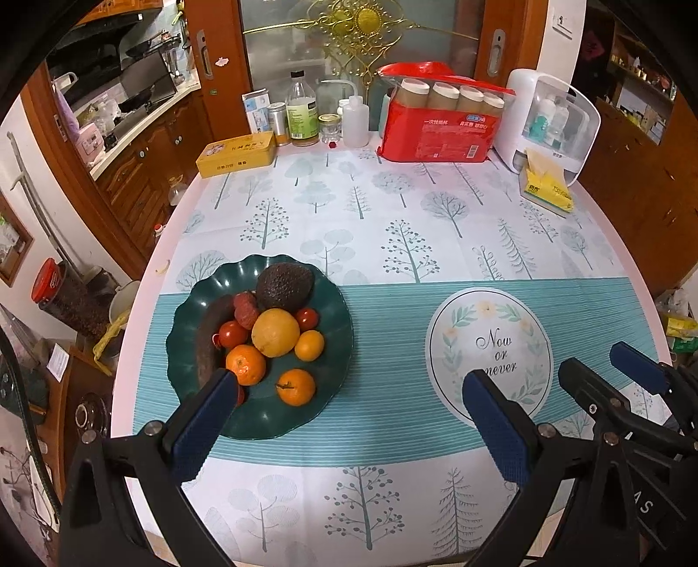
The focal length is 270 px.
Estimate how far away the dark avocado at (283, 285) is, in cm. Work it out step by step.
True size ≈ 6.8 cm
Endpoints: (257, 283), (313, 289)
Size in the image = √((313 - 257)² + (289 - 283)²) = 56 px
Depth = focal length × true size / size in the image = 270 × 6.8 / 56 = 32.8 cm
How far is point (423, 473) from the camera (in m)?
0.237
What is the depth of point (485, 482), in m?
0.223
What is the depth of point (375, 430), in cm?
26.6
